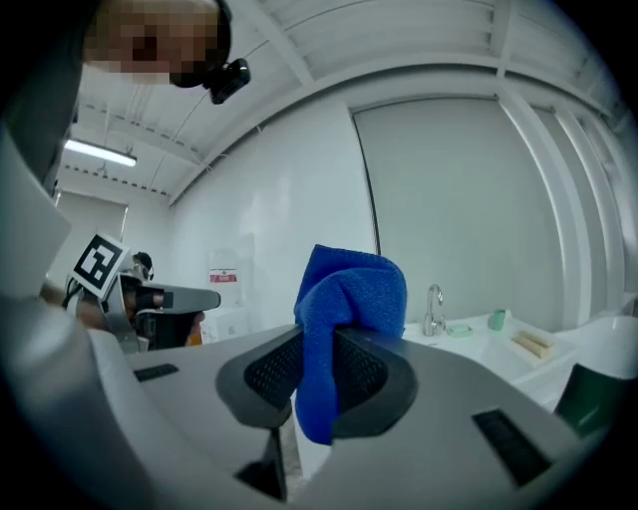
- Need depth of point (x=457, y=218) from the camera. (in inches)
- Depth: 29.1 inches.
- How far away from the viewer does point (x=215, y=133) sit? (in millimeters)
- 1374 millimeters, roughly.
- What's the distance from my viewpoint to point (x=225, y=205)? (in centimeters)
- It's about 149.0 centimeters away.
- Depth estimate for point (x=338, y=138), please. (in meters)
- 0.979 meters.
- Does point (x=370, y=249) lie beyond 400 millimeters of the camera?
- Yes.
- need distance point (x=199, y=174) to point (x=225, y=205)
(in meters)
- I'd say 1.312 meters.
